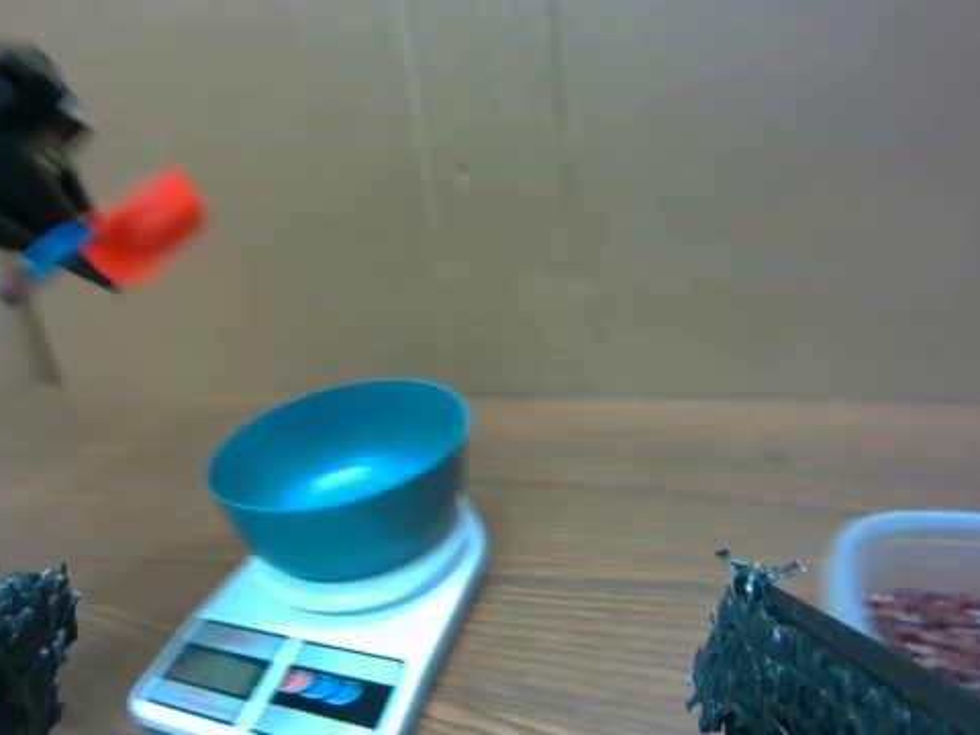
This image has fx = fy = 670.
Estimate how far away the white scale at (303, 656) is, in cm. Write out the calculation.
Physical size ≈ 19.0 cm
Edges: (129, 701), (467, 605)
Apparent size = √((467 - 129)² + (701 - 605)²) = 351 px
Depth = focal length · physical size / apparent size = 670 · 19.0 / 351 = 36.3 cm
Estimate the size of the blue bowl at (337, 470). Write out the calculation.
Physical size ≈ 13.5 cm
Edges: (230, 517), (465, 447)
Apparent size = √((465 - 230)² + (517 - 447)²) = 245 px
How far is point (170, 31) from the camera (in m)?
0.71
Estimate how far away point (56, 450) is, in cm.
77.3
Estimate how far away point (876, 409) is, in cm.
51.6
